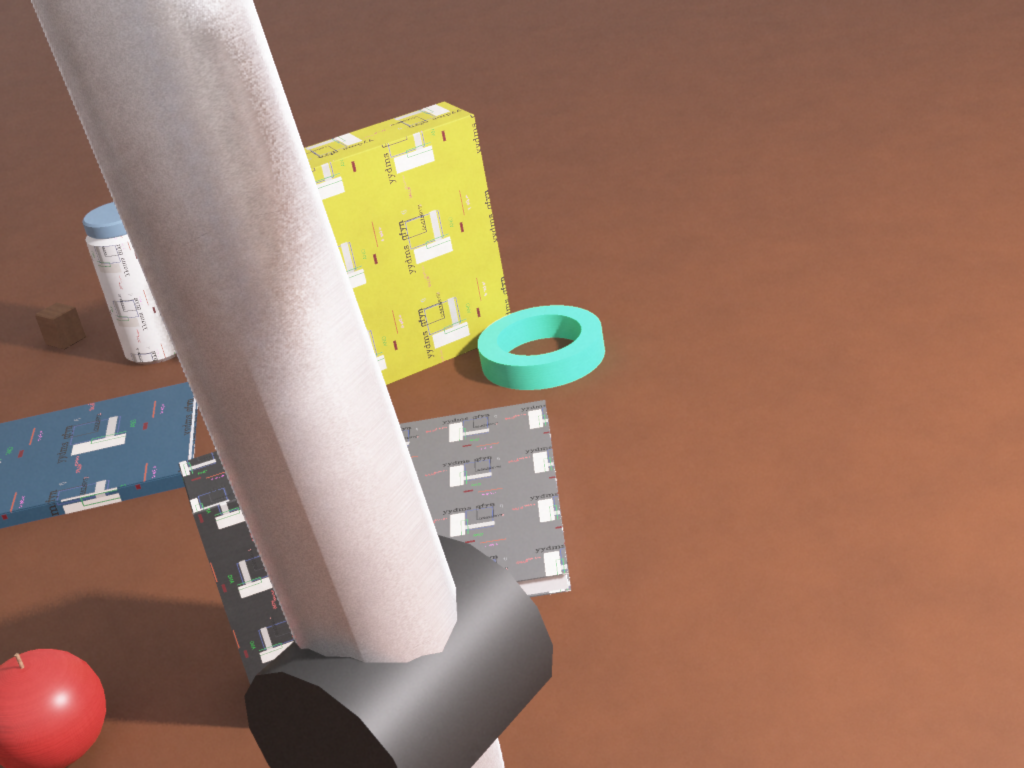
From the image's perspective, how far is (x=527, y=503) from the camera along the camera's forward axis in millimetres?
1016

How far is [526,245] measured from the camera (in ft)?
4.790

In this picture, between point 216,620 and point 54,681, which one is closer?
point 54,681

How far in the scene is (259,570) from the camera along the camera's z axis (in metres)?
0.823

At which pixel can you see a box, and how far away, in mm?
[414, 234], 1200 mm

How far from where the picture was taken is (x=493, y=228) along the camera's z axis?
123.7 centimetres

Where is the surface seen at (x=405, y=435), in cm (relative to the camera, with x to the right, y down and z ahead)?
(-8.7, 4.2, 112.9)

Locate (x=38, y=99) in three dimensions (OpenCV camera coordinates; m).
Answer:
(-0.789, -0.474, 2.312)

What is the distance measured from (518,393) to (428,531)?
1.901 feet

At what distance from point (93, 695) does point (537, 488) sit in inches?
13.64

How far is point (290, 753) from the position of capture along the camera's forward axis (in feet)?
2.095

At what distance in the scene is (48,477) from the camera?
117.0cm

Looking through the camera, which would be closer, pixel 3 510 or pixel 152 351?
pixel 3 510

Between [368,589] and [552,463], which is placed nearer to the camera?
[368,589]

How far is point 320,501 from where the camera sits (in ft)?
1.878

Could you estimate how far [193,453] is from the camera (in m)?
1.190

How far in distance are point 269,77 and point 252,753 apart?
0.480m

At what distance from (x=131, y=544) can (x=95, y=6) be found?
66.7 centimetres
